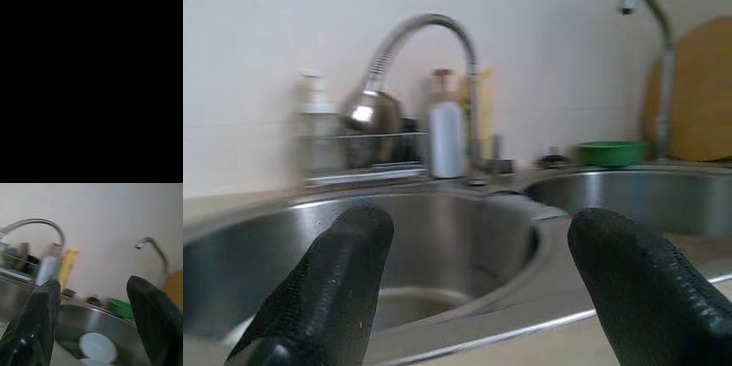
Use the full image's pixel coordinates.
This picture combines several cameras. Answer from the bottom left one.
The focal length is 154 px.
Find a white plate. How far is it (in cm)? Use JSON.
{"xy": [98, 347], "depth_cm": 59.0}
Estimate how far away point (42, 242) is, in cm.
66.6
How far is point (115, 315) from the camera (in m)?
0.627
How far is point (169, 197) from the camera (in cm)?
82.8
